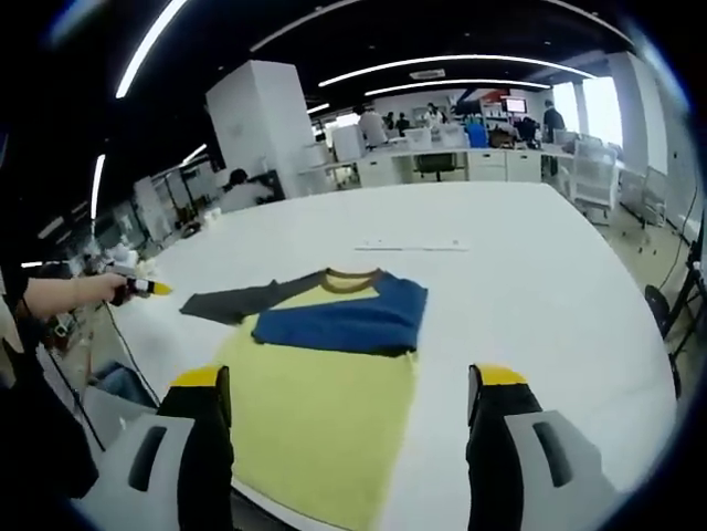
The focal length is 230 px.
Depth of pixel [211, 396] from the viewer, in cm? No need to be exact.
7 cm
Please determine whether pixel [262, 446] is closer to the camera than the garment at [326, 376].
yes
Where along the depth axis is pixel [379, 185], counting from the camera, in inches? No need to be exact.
95 in
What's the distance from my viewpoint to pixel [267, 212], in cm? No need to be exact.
121 cm
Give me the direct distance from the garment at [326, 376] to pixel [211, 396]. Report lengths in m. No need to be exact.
0.25 m
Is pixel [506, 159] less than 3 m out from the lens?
yes
